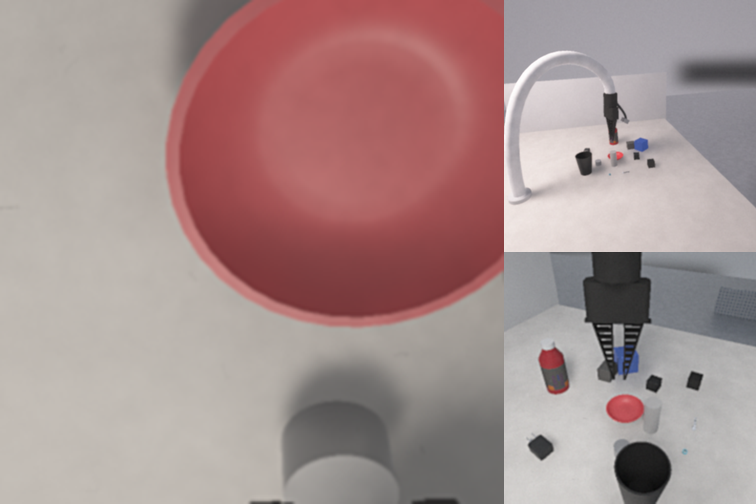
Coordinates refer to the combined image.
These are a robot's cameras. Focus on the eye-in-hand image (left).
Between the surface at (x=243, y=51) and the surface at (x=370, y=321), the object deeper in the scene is the surface at (x=370, y=321).
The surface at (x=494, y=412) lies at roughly 24.6 centimeters from the camera.
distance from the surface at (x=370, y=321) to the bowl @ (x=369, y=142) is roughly 4.4 centimeters
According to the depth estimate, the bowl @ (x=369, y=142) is 19.5 centimeters from the camera.
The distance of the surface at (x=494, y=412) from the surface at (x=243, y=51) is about 13.6 centimeters.
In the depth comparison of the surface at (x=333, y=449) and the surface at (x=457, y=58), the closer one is the surface at (x=457, y=58).
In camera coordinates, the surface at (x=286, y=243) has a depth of 20.5 centimeters.
